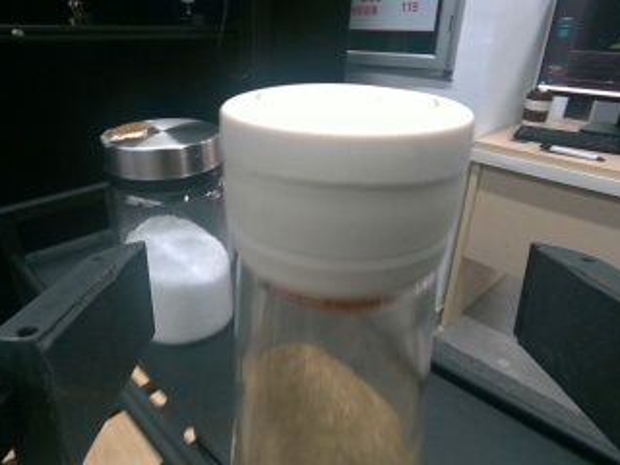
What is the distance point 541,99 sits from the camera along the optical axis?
4.212 feet

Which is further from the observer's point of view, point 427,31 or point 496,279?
point 496,279

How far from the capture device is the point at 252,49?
1285 millimetres

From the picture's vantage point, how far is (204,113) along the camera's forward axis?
4.412 feet

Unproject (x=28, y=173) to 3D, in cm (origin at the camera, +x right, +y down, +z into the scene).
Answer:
(-72.2, -15.2, 104.7)

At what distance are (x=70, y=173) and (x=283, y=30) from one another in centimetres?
74.6

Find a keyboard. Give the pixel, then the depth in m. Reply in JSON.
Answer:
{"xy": [601, 146], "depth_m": 1.121}

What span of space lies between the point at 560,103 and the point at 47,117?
1520mm

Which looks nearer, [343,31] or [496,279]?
[343,31]

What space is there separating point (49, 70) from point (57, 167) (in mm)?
243

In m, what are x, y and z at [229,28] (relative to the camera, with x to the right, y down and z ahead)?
(-0.250, -0.635, 1.293)

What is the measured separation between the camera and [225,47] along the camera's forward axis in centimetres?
131.8

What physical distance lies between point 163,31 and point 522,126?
105.7 centimetres

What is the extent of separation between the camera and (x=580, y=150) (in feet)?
3.683

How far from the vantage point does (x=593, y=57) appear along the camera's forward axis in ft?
3.917

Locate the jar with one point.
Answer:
(341, 241)

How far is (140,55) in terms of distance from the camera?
3.759ft

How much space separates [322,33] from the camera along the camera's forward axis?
47.78 inches
